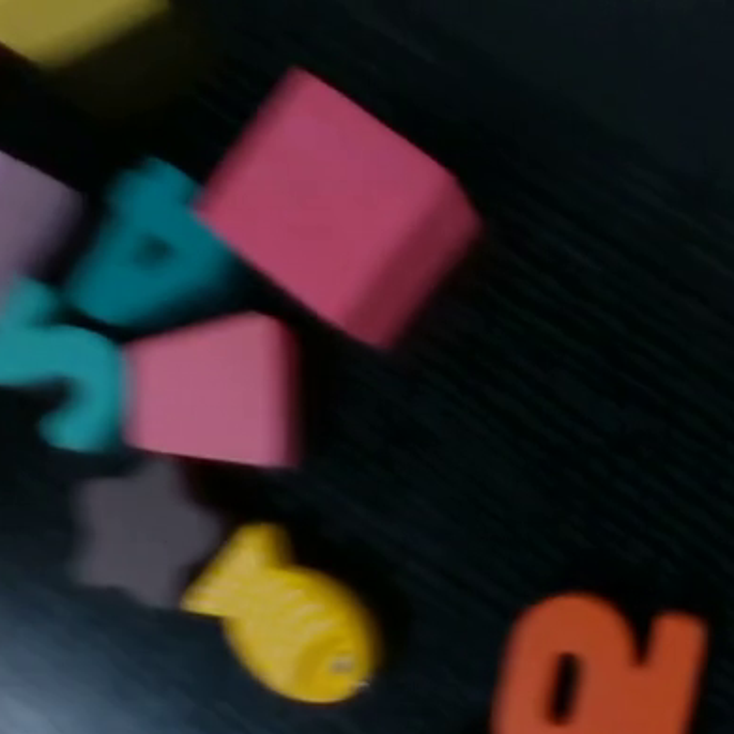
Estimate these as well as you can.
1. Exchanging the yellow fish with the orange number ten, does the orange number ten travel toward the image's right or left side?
left
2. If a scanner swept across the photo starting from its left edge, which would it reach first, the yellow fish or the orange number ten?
the yellow fish
